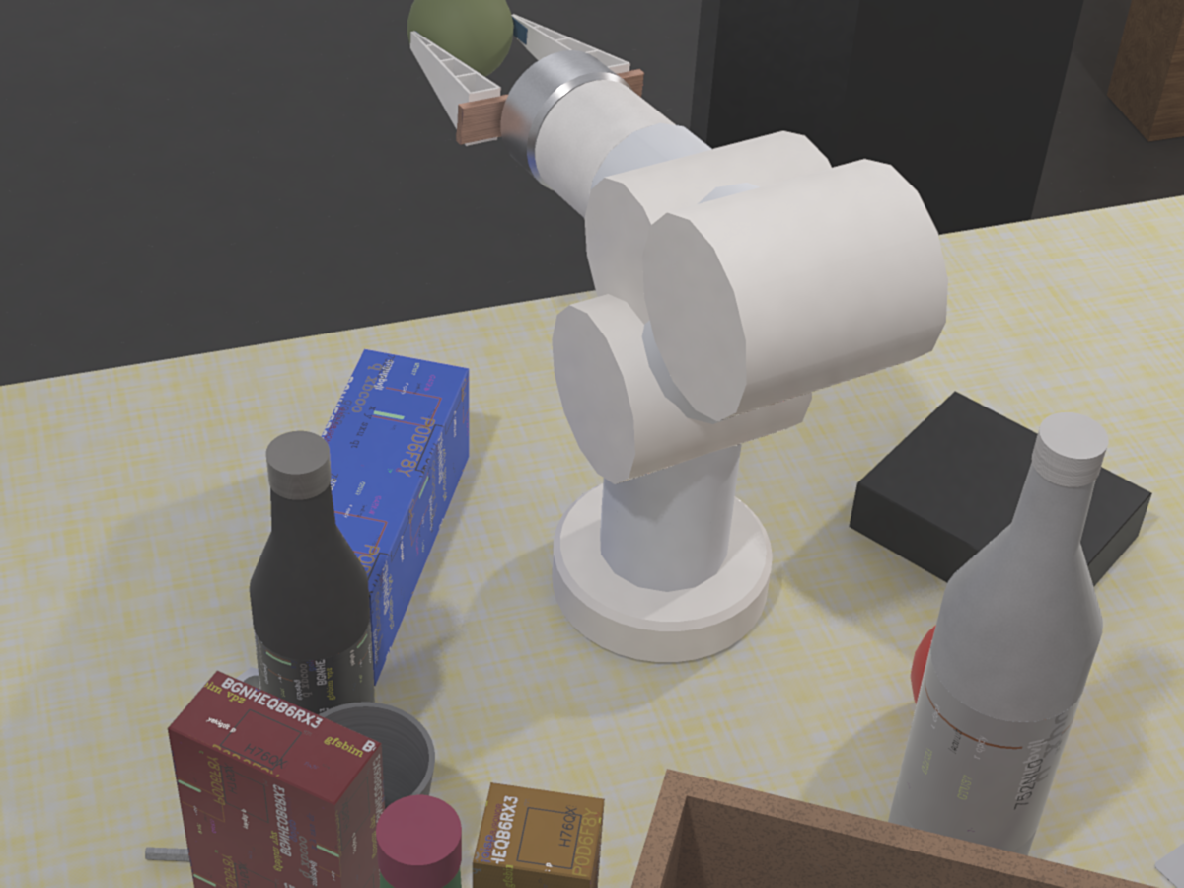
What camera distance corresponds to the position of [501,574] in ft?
3.881

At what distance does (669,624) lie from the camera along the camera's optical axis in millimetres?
1114

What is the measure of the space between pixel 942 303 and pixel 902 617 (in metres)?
0.320

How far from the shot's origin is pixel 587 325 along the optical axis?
102.3 centimetres

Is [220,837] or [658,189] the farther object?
[658,189]

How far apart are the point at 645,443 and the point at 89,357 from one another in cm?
155.9

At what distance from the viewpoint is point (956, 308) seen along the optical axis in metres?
1.392

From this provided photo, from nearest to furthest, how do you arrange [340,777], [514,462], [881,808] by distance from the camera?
[340,777]
[881,808]
[514,462]

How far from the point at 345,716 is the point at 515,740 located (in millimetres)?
133

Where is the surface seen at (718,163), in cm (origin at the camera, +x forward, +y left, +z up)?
(100.4, -6.6, 14.5)

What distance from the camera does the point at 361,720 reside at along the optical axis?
3.261 feet

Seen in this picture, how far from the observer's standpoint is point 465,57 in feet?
3.929

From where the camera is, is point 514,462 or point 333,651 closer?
point 333,651

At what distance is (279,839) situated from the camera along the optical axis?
2.910 feet

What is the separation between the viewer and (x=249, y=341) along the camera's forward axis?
2.458m

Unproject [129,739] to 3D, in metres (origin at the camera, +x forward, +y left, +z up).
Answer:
(1.080, 0.257, -0.164)

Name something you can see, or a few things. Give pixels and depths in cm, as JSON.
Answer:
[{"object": "bottle", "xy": [309, 587], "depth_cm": 95.3}]

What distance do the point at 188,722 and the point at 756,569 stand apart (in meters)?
0.393
